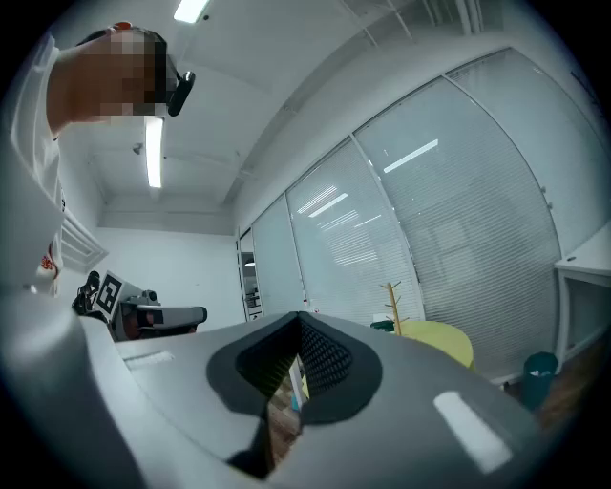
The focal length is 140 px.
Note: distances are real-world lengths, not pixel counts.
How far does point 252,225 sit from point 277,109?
1.969m

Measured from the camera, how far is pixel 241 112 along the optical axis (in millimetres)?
1550

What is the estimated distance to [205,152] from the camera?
1.963 meters

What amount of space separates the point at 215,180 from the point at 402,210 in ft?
10.982

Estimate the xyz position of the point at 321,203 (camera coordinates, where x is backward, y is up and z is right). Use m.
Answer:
(-1.468, 0.383, 0.184)

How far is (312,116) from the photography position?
1579mm

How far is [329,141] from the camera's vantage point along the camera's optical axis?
1.384 meters

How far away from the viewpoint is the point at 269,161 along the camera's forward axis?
2.258 m

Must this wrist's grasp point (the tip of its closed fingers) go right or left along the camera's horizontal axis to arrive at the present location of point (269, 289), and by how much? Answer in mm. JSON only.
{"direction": "left", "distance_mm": 502}

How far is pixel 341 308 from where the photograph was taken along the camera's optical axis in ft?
4.046

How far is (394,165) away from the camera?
3.074ft

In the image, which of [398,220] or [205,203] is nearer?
[398,220]

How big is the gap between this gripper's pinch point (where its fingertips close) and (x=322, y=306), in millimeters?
1435

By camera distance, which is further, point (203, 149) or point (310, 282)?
point (203, 149)

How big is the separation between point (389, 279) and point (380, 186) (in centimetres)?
71.6

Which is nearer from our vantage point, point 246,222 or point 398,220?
point 398,220

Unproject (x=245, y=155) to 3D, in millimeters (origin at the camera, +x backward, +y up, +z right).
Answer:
(-2262, 1531, -1035)

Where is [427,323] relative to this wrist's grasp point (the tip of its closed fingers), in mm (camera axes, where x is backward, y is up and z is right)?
(-542, -455, 765)

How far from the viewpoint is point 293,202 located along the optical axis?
1786 millimetres

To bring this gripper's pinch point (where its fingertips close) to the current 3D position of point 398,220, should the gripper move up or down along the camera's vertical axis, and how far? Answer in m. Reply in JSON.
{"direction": "up", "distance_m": 0.200}

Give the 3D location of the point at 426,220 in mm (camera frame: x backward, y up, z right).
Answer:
(-789, 137, 821)

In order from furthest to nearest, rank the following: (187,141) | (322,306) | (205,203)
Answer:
(205,203), (187,141), (322,306)

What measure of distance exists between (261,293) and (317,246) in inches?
55.80

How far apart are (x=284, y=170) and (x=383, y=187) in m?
1.407

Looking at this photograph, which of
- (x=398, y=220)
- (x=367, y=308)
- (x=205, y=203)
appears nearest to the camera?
(x=398, y=220)

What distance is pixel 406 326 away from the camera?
28.89 inches

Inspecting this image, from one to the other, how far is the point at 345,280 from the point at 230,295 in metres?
2.606
